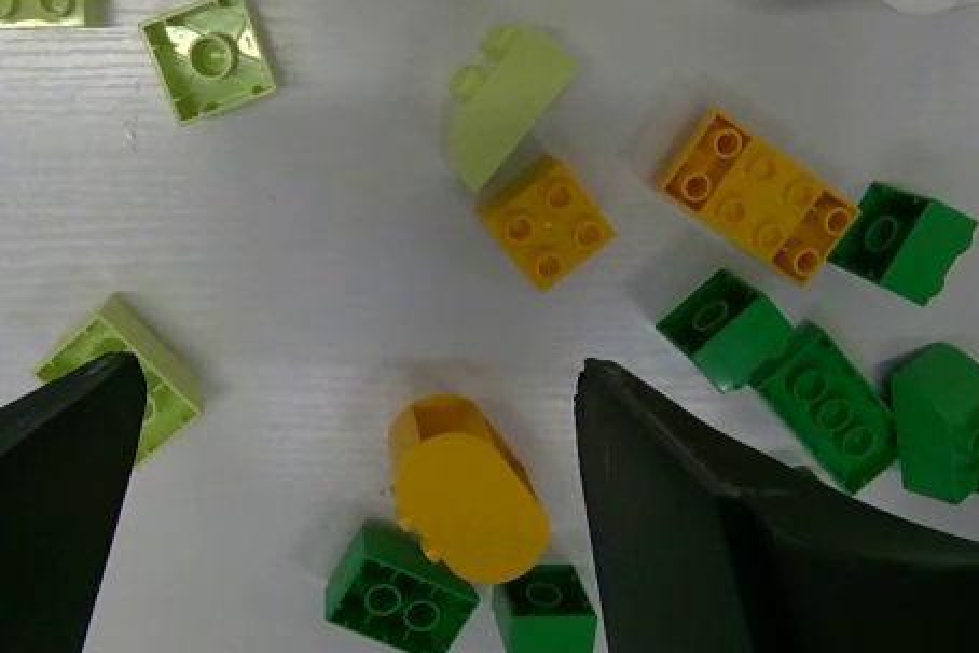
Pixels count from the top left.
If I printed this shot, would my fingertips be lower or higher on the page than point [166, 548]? higher
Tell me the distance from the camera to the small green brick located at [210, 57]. about 257 mm
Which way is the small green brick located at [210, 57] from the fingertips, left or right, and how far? left by 47 mm
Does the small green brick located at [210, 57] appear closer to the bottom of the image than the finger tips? no
